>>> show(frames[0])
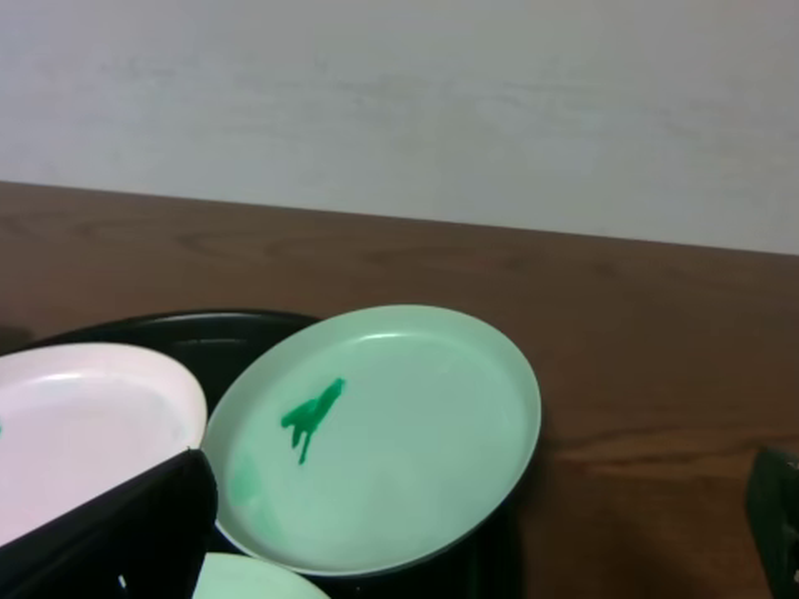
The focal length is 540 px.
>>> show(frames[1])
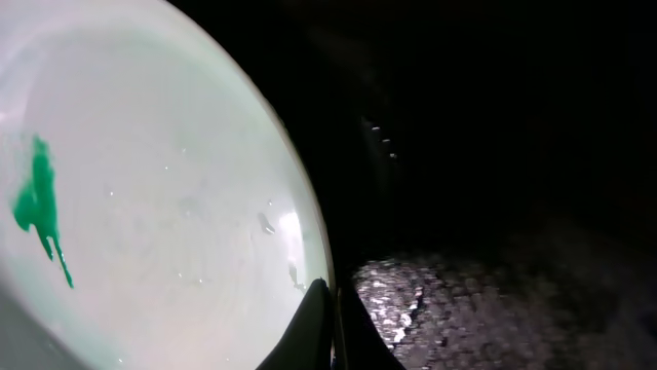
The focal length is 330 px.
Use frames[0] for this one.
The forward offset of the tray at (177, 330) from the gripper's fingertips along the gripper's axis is 26.0 centimetres.
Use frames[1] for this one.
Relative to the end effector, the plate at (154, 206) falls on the left.
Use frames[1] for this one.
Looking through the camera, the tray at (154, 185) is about 12.1 centimetres away.
